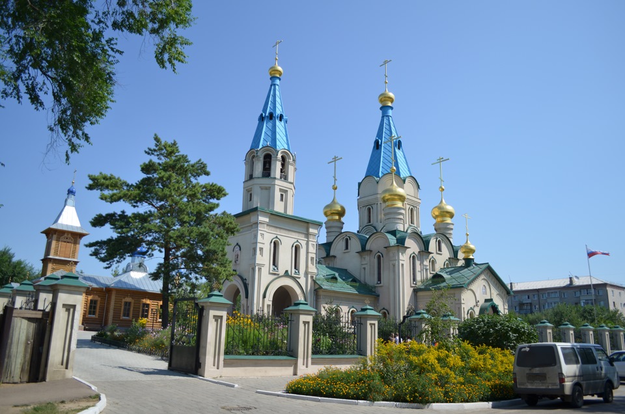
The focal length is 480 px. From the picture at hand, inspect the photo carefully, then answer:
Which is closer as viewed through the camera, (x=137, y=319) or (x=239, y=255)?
(x=239, y=255)

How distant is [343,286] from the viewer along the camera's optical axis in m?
29.5

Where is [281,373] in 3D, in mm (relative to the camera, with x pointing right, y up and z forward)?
(-834, -4484, 12805)

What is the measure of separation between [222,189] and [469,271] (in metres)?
17.6

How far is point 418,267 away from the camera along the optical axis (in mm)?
32156

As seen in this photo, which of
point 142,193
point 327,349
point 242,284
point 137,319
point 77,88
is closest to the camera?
point 77,88

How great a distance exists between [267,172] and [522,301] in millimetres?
54571

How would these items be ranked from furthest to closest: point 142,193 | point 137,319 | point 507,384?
point 137,319 → point 142,193 → point 507,384

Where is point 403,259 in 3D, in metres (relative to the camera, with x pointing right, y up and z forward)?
(5.87, -3.39, 30.70)

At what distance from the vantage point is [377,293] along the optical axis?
102ft

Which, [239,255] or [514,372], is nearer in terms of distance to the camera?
[514,372]

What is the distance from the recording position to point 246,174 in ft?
91.0

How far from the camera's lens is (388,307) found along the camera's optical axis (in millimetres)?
30125

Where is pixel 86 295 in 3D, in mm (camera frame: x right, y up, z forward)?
(-14973, -5898, 31531)

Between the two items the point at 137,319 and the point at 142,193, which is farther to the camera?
the point at 137,319

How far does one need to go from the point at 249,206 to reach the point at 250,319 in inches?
541

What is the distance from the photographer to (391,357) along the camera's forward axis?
1050 centimetres

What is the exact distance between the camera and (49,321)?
31.1ft

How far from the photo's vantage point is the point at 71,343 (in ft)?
31.3

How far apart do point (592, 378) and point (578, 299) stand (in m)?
60.1

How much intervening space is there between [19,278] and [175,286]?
2390 cm

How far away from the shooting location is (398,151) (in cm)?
3734

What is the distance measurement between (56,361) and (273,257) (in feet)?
54.2
